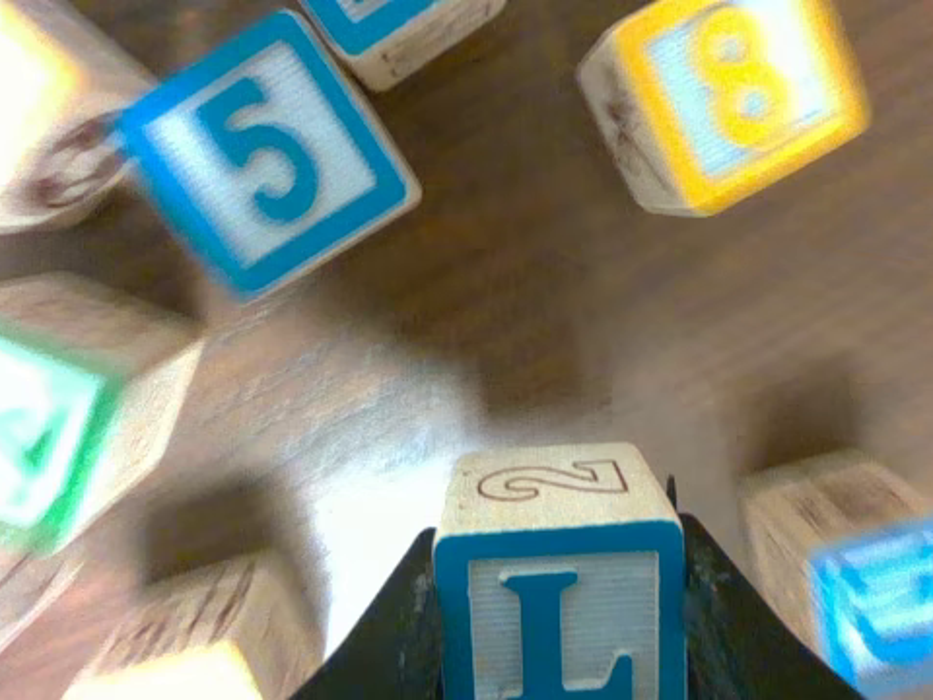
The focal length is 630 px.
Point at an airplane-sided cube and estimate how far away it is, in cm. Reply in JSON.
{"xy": [560, 533], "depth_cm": 7.3}
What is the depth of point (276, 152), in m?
0.09
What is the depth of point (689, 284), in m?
0.13
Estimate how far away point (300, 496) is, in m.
0.13
